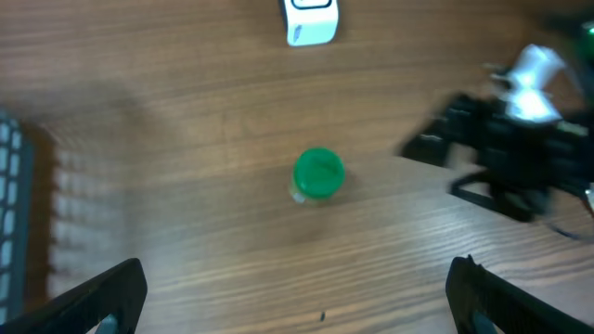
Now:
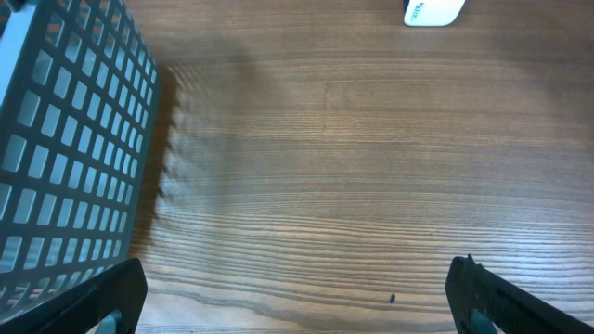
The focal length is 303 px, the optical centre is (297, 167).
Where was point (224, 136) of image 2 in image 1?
[120, 191]
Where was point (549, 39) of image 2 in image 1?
[416, 45]
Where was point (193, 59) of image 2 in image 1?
[69, 111]
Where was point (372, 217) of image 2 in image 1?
[290, 241]
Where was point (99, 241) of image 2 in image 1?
out of view
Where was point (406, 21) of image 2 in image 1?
[290, 43]
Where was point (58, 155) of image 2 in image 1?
out of view
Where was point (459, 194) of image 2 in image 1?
[366, 200]
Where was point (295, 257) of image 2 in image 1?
[220, 302]
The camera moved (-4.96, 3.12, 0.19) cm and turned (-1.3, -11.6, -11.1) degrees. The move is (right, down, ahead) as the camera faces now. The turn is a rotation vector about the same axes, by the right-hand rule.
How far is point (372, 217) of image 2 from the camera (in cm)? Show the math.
Match in image 1: (290, 241)
Lens distortion: small
Without the rotation = (290, 241) rotated by (1.3, 11.6, 11.1) degrees = (338, 238)
Parallax in x = 338 - 372 = -34 px
Pixels from centre = 338 - 297 = 41 px
Depth = (focal length · move right - pixels from centre · move ahead) / parallax = (303 · (-4.96) - 41 · 0.19) / (-34) = (-1502.88 - 7.79) / (-34) = -1510.67 / (-34) = 44.4 cm
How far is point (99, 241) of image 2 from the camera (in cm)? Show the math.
Match in image 1: out of view, so can't triangulate
Depth by eye ≈ 33.9 cm
